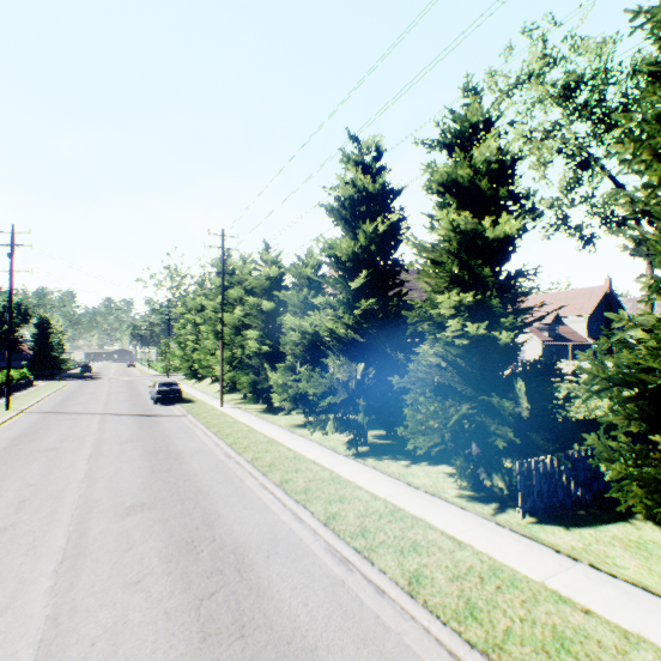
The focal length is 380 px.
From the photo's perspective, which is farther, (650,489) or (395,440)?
(395,440)

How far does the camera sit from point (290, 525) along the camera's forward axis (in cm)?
813

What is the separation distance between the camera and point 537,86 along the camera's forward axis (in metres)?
23.8

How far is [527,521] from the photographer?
8.07m

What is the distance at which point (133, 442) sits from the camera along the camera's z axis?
15963 millimetres

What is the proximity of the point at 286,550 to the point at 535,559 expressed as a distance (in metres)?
4.37

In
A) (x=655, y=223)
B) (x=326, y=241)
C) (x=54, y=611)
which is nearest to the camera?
(x=54, y=611)

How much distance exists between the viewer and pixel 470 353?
960 cm

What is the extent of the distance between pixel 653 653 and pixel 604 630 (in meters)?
0.49

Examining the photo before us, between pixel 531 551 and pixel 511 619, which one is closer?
pixel 511 619

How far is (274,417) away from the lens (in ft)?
71.5

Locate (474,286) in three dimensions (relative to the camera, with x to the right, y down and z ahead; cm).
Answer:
(384, -116, 1004)

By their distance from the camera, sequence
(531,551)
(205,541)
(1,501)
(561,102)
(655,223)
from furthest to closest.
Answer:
1. (561,102)
2. (1,501)
3. (205,541)
4. (531,551)
5. (655,223)

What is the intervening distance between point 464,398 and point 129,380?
177 ft

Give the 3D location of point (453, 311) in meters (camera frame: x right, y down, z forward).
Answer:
(3.28, -0.50, 10.08)

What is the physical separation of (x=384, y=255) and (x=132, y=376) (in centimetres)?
5945

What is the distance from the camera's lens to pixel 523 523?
7954mm

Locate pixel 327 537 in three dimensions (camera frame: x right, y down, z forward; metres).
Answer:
(-0.04, 4.02, 7.40)

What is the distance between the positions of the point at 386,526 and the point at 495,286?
614cm

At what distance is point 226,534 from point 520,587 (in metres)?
5.37

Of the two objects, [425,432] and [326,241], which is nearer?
[425,432]

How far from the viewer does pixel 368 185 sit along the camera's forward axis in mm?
14371

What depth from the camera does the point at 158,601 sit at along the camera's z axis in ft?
18.5
